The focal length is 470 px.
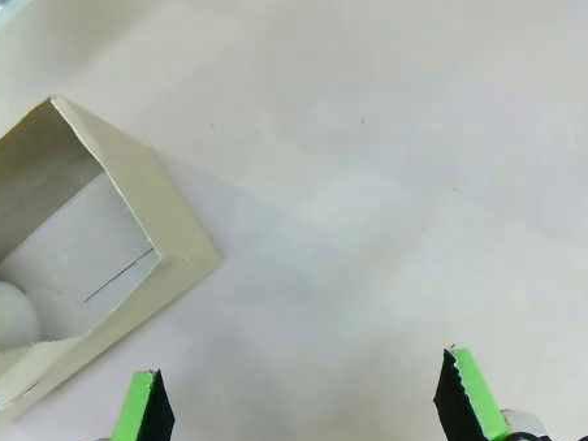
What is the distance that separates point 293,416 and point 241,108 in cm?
16.8

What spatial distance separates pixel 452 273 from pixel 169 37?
0.21 meters

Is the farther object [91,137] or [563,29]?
[563,29]

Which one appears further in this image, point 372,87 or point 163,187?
point 372,87

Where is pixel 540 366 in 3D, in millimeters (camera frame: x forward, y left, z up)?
(218, -132, -75)

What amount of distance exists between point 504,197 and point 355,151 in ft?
0.27

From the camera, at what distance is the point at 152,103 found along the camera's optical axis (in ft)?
0.86

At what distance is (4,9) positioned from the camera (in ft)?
4.64

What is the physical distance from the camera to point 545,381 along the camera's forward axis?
21.7cm

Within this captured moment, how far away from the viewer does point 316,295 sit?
23.7cm

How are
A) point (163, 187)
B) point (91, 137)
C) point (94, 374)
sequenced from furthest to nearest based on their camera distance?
point (94, 374) > point (163, 187) > point (91, 137)

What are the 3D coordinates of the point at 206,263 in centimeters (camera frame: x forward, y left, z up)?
(22.4, 4.2, -2.0)

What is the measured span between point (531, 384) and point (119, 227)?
0.795 ft

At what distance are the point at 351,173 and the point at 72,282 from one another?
0.560 ft

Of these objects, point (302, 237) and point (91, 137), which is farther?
point (302, 237)

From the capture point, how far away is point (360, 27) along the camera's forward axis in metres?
0.25

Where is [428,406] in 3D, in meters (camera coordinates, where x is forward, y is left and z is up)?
(0.223, -0.070, -0.094)

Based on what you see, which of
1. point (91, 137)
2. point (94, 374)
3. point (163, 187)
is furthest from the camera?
point (94, 374)

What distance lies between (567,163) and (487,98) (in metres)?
0.06

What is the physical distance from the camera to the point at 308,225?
0.24 meters

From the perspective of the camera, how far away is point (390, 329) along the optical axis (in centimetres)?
23.0

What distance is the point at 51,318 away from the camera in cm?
25.2

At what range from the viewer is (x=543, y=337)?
0.722 ft
